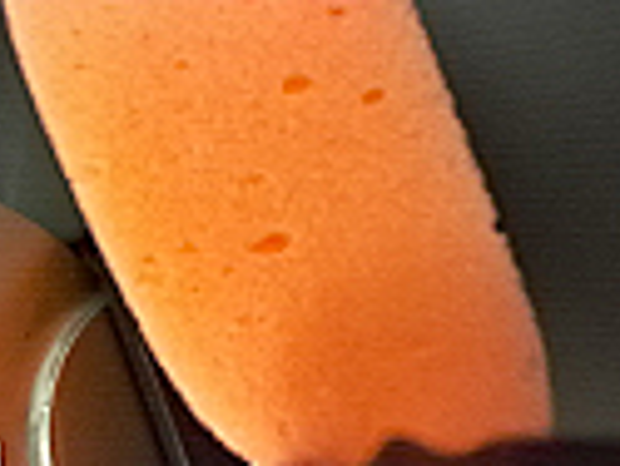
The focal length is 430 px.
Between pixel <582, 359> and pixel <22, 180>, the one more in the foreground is pixel <582, 359>.
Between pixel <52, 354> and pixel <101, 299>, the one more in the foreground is pixel <52, 354>.
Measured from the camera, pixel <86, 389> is 158 mm away.
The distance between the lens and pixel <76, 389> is 154 mm.
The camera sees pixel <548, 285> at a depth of 151 mm.
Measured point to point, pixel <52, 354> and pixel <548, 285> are 175 mm apart.
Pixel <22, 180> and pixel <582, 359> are 324 mm apart.
